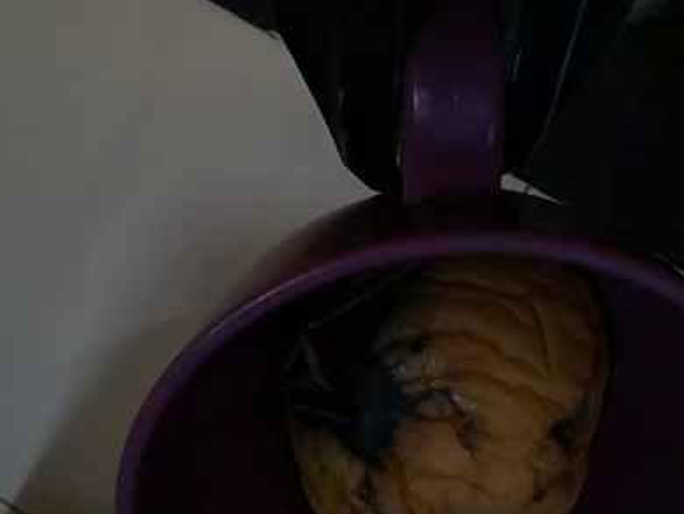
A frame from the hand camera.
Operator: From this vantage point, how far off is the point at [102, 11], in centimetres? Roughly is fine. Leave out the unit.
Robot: 65
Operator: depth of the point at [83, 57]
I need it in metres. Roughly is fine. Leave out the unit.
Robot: 0.65
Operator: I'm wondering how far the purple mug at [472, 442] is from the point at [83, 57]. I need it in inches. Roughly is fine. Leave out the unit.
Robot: 25
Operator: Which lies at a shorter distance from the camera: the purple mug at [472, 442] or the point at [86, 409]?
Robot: purple mug at [472, 442]
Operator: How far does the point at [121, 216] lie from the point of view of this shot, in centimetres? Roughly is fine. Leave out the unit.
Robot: 66
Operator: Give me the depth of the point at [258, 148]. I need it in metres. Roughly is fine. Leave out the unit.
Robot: 0.64
